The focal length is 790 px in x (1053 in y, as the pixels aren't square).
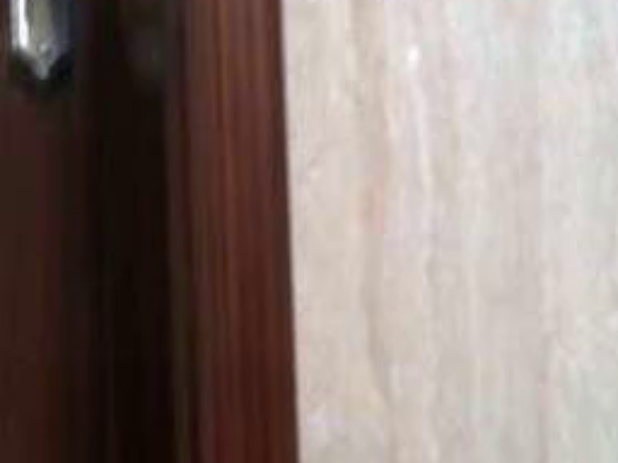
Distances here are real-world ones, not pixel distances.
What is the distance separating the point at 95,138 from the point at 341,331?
0.205m

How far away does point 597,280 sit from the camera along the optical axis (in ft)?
2.409

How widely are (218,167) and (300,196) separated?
0.242 feet

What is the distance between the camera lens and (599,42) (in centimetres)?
76.2

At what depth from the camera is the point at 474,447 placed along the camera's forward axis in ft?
2.076

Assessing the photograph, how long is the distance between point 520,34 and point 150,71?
32.8 centimetres

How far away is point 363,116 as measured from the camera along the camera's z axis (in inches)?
23.34

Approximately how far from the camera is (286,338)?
0.511 meters

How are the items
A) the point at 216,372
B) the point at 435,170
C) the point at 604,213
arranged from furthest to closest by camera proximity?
1. the point at 604,213
2. the point at 435,170
3. the point at 216,372

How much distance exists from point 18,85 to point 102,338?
14.8 cm

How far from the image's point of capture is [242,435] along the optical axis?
49.3cm

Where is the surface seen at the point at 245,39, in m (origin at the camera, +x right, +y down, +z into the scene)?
(-0.044, -0.093, 0.517)

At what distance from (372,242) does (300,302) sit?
72 millimetres

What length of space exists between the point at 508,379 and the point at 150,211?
310 mm

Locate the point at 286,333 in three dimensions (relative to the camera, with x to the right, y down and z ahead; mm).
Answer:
(-17, 49, 511)

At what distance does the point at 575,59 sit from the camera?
0.742m

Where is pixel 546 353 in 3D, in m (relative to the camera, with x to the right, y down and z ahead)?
(0.187, 0.075, 0.687)

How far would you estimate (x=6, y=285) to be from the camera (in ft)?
1.715

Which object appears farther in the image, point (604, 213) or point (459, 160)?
point (604, 213)

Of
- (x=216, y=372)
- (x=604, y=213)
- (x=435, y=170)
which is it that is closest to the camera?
(x=216, y=372)

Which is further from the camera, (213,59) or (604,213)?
(604,213)

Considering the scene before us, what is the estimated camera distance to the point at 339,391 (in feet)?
1.837

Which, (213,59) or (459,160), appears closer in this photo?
(213,59)
